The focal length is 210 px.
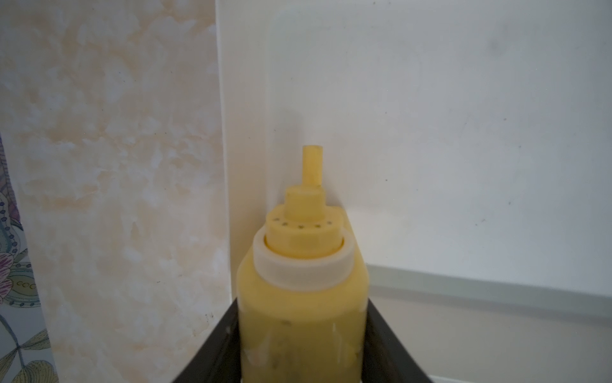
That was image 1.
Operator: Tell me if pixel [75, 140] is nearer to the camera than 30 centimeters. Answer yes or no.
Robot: Yes.
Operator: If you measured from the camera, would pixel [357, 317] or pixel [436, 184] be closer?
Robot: Pixel [357, 317].
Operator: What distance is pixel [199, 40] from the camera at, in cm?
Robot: 13.4 centimeters.
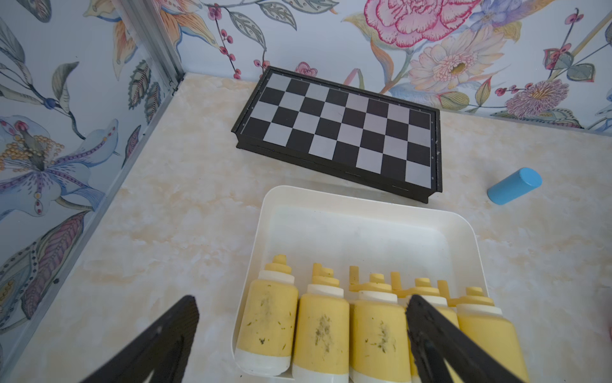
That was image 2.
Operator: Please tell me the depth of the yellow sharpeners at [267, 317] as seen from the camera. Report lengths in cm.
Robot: 17.3 centimeters.
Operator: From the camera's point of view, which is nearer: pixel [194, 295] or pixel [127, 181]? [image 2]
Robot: Pixel [194, 295].
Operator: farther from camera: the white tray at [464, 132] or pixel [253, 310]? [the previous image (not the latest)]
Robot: The white tray at [464, 132].
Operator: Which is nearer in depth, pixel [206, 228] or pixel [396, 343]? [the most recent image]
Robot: Pixel [396, 343].
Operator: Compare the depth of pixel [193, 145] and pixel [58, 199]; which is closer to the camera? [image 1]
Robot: Pixel [193, 145].
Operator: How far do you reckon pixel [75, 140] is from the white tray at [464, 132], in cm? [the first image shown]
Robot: 26.4 centimeters.
